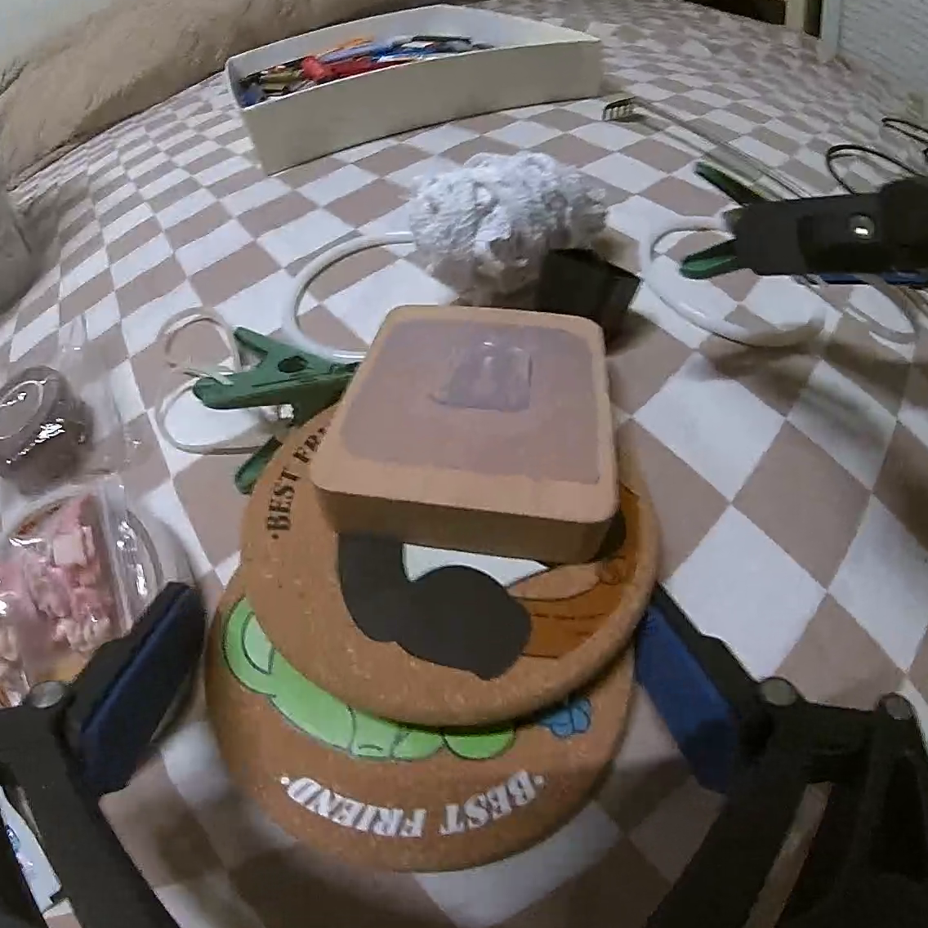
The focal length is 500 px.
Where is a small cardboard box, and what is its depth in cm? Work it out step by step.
Position in the image: (468, 434)
Edge pixels: (338, 410), (614, 446)
Size in pixels = sqrt((614 - 338)^2 + (446 - 410)^2) = 278 px
Physical size: about 6.1 cm
Distance from the camera = focal length * physical size / size in pixels = 500 * 6.1 / 278 = 11.0 cm
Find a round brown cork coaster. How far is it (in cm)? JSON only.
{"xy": [372, 791], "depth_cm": 7.7}
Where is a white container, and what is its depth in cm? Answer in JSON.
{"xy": [536, 61], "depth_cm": 26.6}
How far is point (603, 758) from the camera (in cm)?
7.7
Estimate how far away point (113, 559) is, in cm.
11.7
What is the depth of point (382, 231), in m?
0.213
